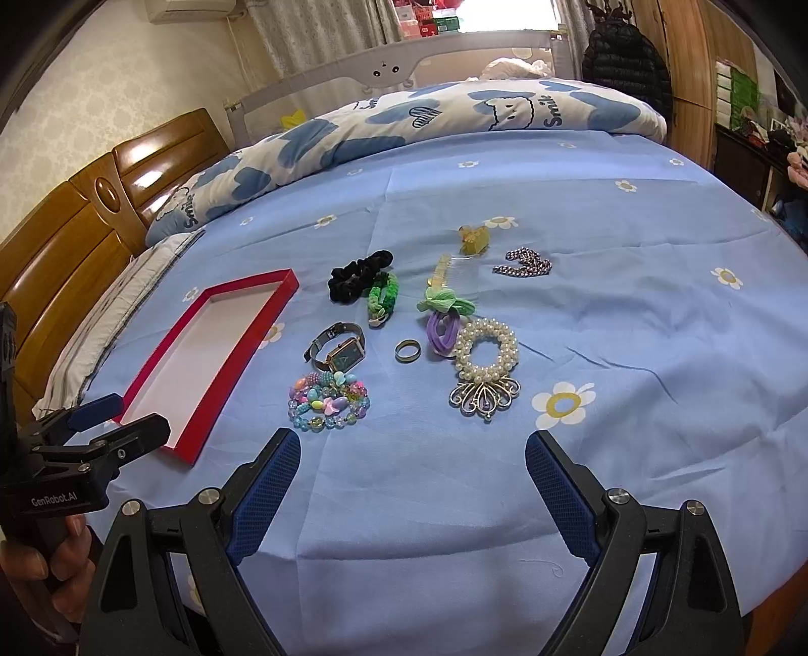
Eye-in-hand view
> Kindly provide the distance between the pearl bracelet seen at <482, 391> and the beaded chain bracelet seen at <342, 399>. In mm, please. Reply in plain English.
About 114 mm, straight-line.
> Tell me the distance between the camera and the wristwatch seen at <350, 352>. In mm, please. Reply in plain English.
It's about 280 mm away.
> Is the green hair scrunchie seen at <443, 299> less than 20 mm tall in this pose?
No.
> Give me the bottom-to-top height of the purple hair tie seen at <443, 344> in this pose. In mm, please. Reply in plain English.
I'd say 16 mm.
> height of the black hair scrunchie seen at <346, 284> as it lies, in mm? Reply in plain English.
Its top is 24 mm up.
